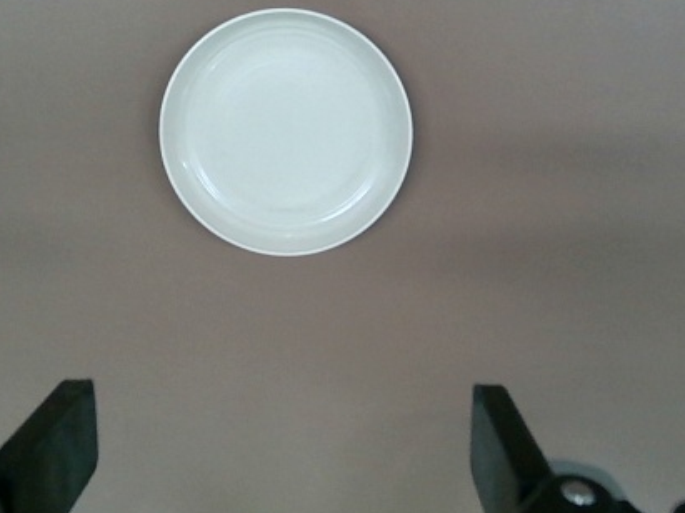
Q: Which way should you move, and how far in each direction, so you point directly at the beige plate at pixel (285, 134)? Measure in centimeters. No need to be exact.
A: left 2 cm, then up 4 cm
